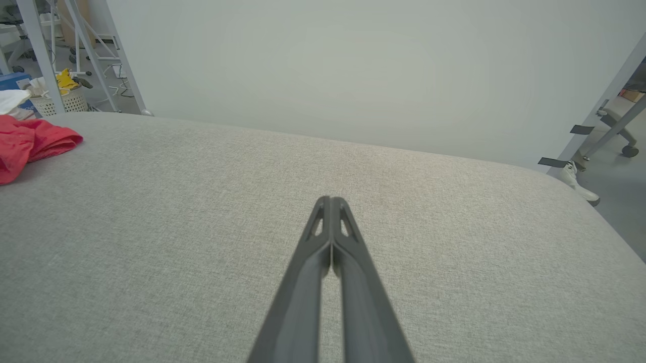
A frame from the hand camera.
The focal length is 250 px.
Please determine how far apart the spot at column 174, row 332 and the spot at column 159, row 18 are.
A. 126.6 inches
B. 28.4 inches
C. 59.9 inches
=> B. 28.4 inches
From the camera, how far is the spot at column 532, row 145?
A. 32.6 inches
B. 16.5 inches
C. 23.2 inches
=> C. 23.2 inches
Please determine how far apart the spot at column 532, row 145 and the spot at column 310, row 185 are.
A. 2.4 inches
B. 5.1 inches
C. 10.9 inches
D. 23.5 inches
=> D. 23.5 inches
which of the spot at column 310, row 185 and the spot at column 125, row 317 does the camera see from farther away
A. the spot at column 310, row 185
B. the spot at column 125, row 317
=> A. the spot at column 310, row 185
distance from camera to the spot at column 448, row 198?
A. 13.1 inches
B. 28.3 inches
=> A. 13.1 inches
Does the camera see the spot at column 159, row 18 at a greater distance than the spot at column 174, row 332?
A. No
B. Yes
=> B. Yes
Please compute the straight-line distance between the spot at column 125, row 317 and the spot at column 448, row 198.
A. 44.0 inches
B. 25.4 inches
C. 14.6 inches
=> C. 14.6 inches
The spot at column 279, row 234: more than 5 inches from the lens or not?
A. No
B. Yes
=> B. Yes
